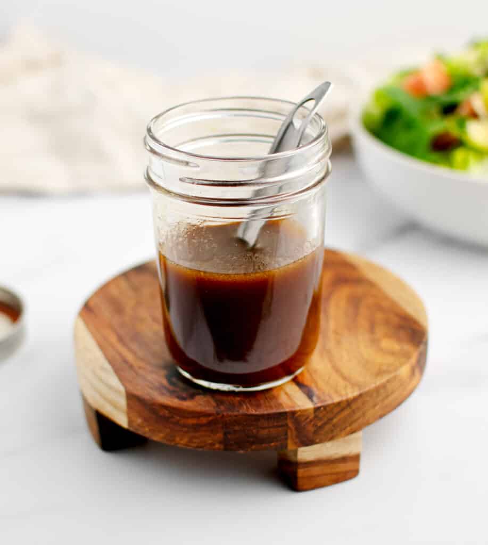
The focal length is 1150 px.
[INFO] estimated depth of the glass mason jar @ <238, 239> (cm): 43.3
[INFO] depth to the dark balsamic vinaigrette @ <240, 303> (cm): 42.9
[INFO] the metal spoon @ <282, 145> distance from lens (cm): 43.7
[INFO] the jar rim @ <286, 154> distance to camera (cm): 40.9
